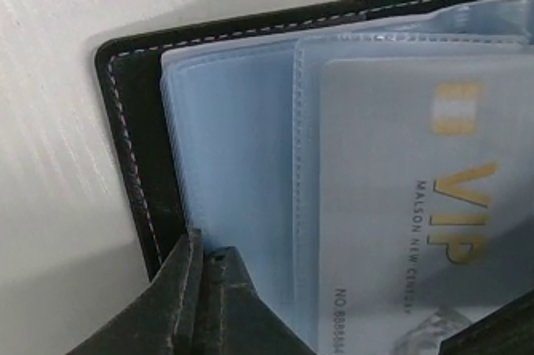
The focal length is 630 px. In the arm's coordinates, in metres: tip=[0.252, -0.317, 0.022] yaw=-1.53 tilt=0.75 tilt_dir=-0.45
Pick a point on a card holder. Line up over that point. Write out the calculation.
Card holder: pixel (127, 61)
Where the gripper would land: (204, 250)
Gap right in the picture ≈ -0.018 m
Gap up in the picture ≈ 0.047 m
Picture right, in the arm's axes = (cos(yaw), sin(yaw)) = (cos(-1.53), sin(-1.53)) = (0.041, -0.999)
Picture up, in the arm's axes = (-sin(yaw), cos(yaw)) = (0.999, 0.041)
Move = gap right * picture right + gap up * picture up = -0.018 * (0.041, -0.999) + 0.047 * (0.999, 0.041) = (0.046, 0.020) m
Goal = tip + move = (0.252, -0.317) + (0.046, 0.020) = (0.298, -0.297) m
Length of the move = sqrt(0.046^2 + 0.020^2) = 0.050 m
Already lined up (within 0.02 m)? 0.050 >= 0.02, so no
